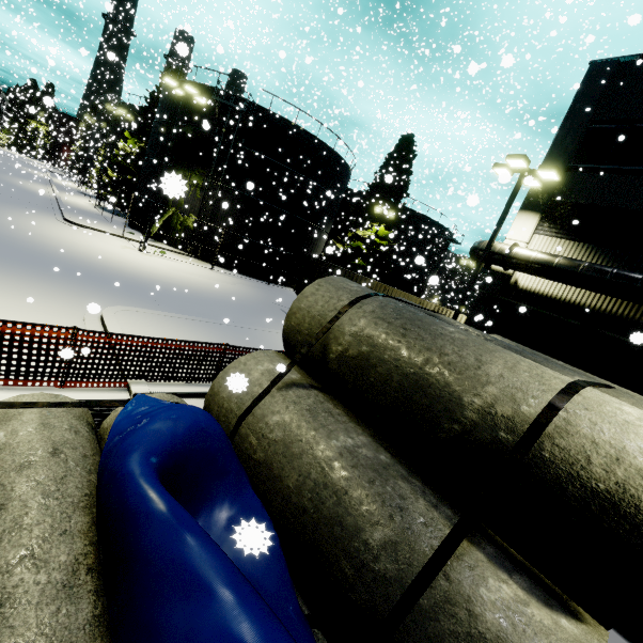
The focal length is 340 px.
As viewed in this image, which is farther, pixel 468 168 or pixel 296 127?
pixel 296 127

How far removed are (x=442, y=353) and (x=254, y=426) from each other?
2869mm

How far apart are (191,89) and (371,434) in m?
22.1

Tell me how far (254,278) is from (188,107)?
535 inches

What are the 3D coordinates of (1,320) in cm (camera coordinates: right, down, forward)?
(-514, 0, 540)

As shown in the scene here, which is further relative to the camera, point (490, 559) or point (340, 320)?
point (340, 320)

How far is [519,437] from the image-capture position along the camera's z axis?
3.50 m

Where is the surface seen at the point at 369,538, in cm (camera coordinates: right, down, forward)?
(49, 224, 349)

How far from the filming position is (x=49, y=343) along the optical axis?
19.2ft

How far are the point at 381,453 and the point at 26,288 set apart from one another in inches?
453

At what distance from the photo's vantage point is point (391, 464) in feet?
14.0

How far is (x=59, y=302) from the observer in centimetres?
1004

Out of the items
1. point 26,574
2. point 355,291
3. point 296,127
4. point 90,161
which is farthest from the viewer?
point 90,161

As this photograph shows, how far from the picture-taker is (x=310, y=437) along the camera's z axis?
15.0 feet

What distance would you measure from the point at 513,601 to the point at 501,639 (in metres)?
0.32

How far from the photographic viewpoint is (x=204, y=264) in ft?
85.9

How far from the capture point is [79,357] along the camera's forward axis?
20.4 ft

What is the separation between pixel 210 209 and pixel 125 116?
89.5 feet

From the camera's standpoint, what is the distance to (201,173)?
26.0 m

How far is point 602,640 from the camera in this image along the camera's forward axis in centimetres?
283

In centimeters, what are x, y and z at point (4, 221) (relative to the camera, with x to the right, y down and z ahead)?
(-1551, -488, 1651)

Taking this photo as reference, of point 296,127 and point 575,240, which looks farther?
point 296,127

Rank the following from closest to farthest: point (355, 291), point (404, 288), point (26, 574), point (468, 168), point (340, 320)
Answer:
1. point (26, 574)
2. point (340, 320)
3. point (355, 291)
4. point (468, 168)
5. point (404, 288)
